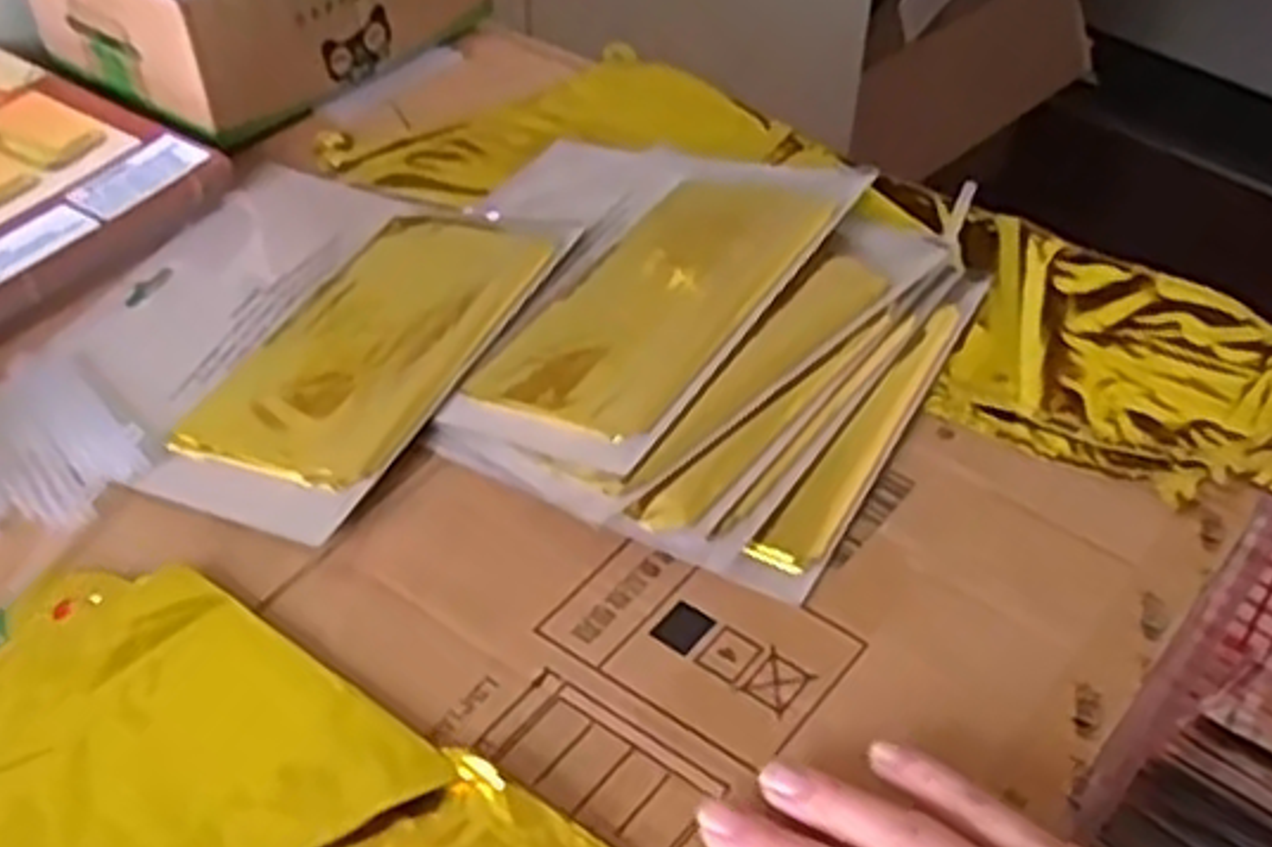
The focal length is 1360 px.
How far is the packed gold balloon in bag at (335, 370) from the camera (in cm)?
52.4
